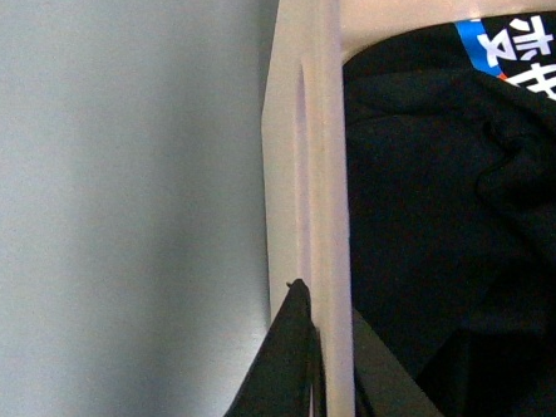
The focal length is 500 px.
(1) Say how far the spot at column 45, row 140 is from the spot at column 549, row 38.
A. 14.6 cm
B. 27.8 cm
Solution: B.
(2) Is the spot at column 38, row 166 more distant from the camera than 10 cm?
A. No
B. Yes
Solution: B.
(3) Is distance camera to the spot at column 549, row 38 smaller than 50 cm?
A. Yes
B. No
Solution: A.
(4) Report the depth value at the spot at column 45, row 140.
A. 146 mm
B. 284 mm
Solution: B.
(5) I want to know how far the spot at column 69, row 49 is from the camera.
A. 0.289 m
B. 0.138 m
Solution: A.
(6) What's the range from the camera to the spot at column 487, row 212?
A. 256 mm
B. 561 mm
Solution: A.
